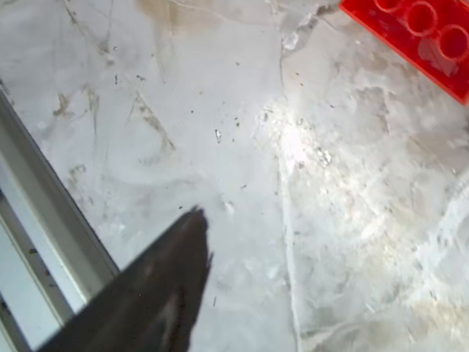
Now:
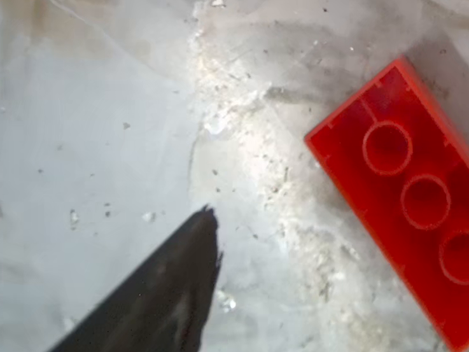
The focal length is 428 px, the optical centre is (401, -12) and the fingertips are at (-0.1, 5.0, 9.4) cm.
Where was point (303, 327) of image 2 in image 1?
[377, 157]
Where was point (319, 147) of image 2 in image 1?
[348, 8]
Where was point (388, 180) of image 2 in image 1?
[394, 13]
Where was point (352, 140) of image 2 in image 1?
out of view
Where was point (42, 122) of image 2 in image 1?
[188, 80]
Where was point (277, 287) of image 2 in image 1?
[354, 135]
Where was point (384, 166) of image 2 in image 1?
[389, 6]
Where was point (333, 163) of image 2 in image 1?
[359, 14]
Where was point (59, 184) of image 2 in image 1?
[205, 116]
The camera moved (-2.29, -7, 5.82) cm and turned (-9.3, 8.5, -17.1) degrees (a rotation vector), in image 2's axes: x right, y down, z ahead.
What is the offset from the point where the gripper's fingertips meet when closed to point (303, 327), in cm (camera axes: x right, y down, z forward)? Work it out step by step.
Same point in image 1: (377, 157)
Lens distortion: small
With the camera's turn undone = (377, 157) rotated by (9.3, -8.5, 17.1) degrees = (278, 62)
Disparity in y = 62 - 327 = -265 px
Pixels from centre = 62 - (-12) = 74 px
Depth = (focal length × move down - pixels from centre × move ahead) / disparity = (428 × (-7) - 74 × 5.82) / (-265) = (-2996 - 430.68) / (-265) = -3426.68 / (-265) = 12.9 cm
Right of the camera ≈ -3.0 cm
Down from the camera ≈ 9.6 cm
From the fingertips = (right, down, depth) - fingertips = (-3.0, 9.6, 12.9) - (-0.1, 5.0, 9.4) = (-2.9, 4.6, 3.5) cm
Is that point where the fingertips would close? no
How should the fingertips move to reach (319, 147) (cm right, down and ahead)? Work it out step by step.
Same point in image 1: (348, 8)
Lens distortion: small
With the camera's turn undone = (348, 8) rotated by (9.3, -8.5, 17.1) degrees = (289, -88)
Disparity in y = -88 - 147 = -235 px
Pixels from centre = -88 - (-12) = -76 px
Depth = (focal length × move down - pixels from centre × move ahead) / disparity = (428 × (-7) - (-76) × 5.82) / (-235) = (-2996 - (-442.32)) / (-235) = -2553.68 / (-235) = 10.9 cm
Right of the camera ≈ -2.1 cm
Down from the camera ≈ 3.8 cm
From the fingertips = (right, down, depth) - fingertips = (-2.1, 3.8, 10.9) - (-0.1, 5.0, 9.4) = (-2.0, -1.2, 1.5) cm
Is that point where the fingertips would close? no
